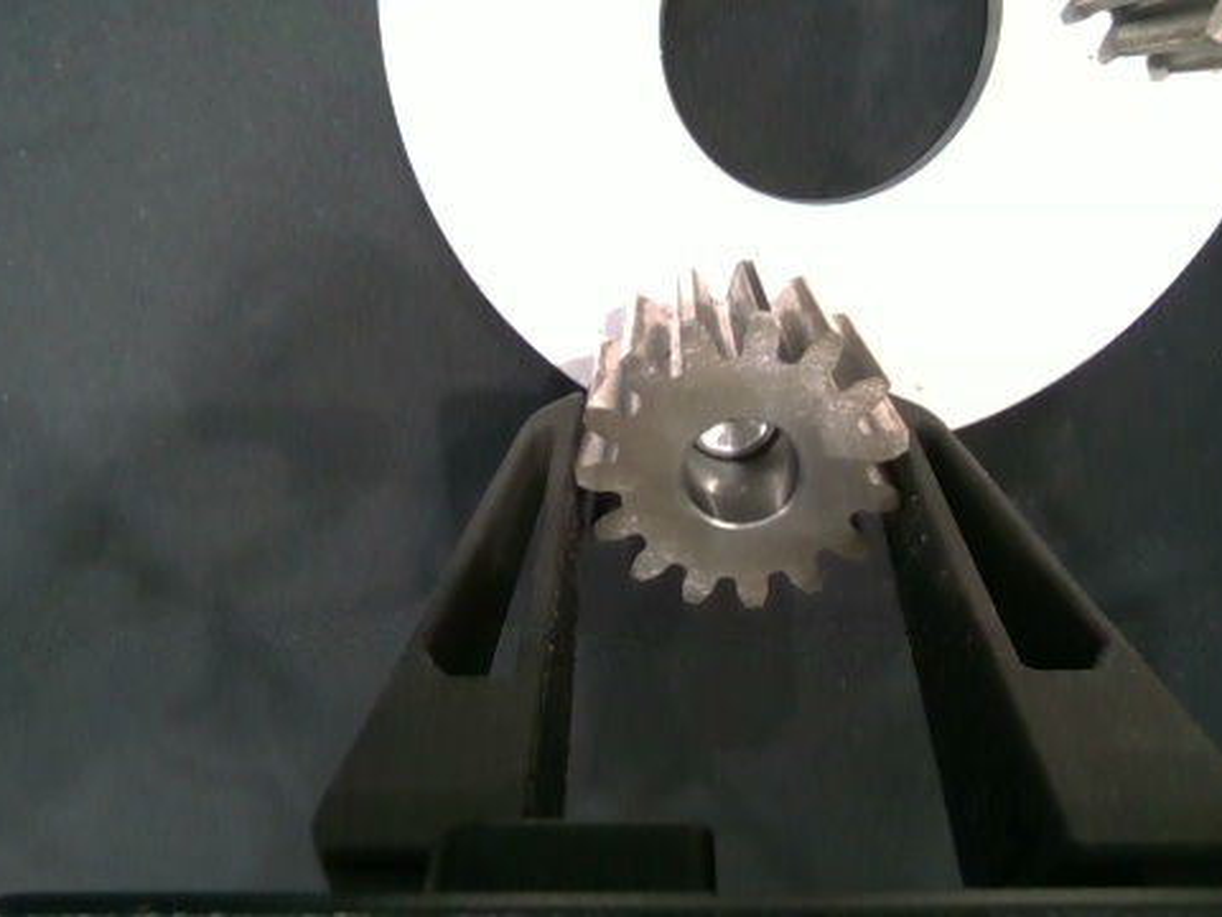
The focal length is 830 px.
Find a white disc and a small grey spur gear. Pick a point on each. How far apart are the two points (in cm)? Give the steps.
White disc: at (999, 263), depth ≈ 13.4 cm
Small grey spur gear: at (759, 467), depth ≈ 11.1 cm
Gap across the image ≈ 5.4 cm
Depth gap = 13.4 - 11.1 = 2.3 cm
Distance = √(gap across the image² + depth gap²) = √(5.4² + 2.3²) = 5.9 cm
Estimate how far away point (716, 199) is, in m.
0.136
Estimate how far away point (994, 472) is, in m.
0.154
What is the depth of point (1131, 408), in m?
0.147
